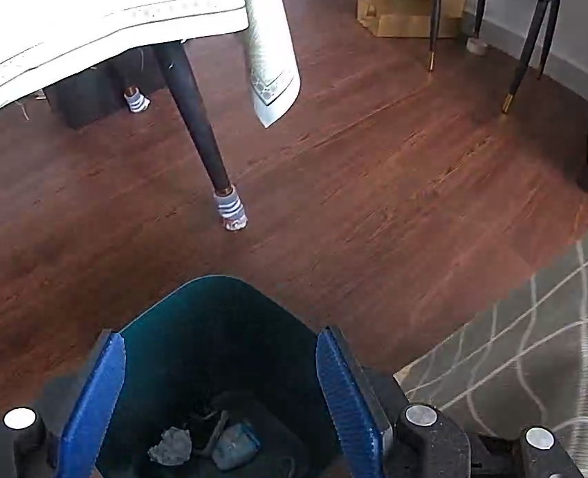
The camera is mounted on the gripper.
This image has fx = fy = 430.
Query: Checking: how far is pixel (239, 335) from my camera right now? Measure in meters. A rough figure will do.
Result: 0.49 meters.
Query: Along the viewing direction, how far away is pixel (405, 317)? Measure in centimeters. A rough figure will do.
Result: 72 centimeters.
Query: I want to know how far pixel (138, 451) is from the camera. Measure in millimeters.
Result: 494 millimeters.
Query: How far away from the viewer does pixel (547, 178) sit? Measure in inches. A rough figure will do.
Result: 38 inches.
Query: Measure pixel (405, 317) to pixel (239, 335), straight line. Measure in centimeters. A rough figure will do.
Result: 35 centimeters.
